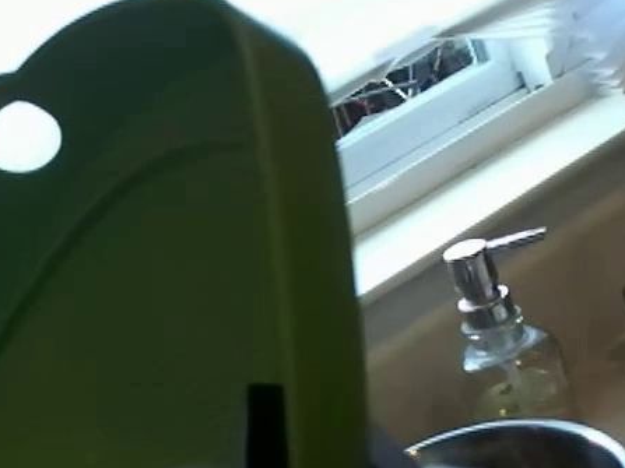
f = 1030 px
Estimate, in the real 3D scene, the distance from pixel (443,278) to pixel (298,303).
A: 0.630 m
B: 0.385 m
=> A
Can you estimate how far pixel (436,104) is from pixel (188,415)?
A: 1.712 m
B: 1.126 m
C: 0.740 m
=> C
Depth reading at pixel (413,217)?
A: 2.875 m
B: 5.353 m
C: 1.544 m
D: 0.829 m
=> D
I want to know how far pixel (436,104) is from the camera.
A: 0.924 m
B: 0.242 m
C: 0.473 m
=> A
Taking 0.45 m as the threshold, is pixel (443,278) beyond it from the camera?
A: Yes
B: No
=> A
